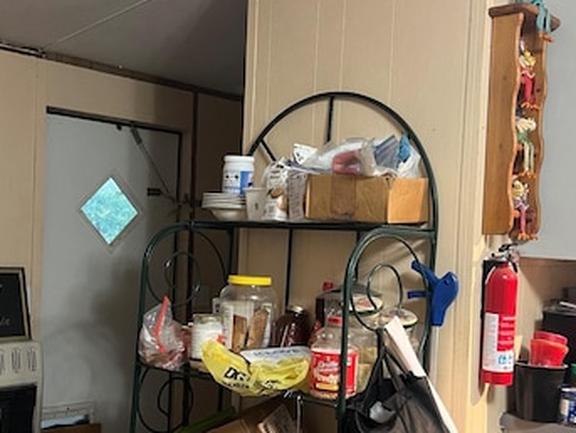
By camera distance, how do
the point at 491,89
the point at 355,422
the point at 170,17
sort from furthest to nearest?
the point at 170,17 → the point at 491,89 → the point at 355,422

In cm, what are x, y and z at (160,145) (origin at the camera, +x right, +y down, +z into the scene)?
(-60, -33, 384)

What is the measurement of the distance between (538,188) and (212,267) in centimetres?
220

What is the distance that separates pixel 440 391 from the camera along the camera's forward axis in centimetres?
195

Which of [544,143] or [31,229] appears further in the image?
[31,229]

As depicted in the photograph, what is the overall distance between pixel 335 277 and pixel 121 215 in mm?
1755

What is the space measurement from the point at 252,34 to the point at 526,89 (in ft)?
2.84

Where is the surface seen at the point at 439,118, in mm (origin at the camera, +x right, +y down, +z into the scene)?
(369, -239, 1998)

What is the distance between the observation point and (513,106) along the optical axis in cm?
190

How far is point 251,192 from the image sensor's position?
2.13 meters

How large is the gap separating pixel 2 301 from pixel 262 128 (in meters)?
1.44

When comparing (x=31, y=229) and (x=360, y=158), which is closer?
(x=360, y=158)

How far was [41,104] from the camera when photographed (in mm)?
3328

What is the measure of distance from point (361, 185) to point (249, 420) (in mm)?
661

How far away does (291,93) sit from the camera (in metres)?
2.33

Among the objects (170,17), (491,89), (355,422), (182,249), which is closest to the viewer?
(355,422)

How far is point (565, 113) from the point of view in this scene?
203 centimetres

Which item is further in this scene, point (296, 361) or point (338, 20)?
point (338, 20)

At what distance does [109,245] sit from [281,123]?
1.58m

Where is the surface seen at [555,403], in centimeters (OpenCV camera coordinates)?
(66, 47, 200)

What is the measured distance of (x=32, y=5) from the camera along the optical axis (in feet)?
9.36

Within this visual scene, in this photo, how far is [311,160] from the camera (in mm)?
2026

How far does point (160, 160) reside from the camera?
12.6 ft
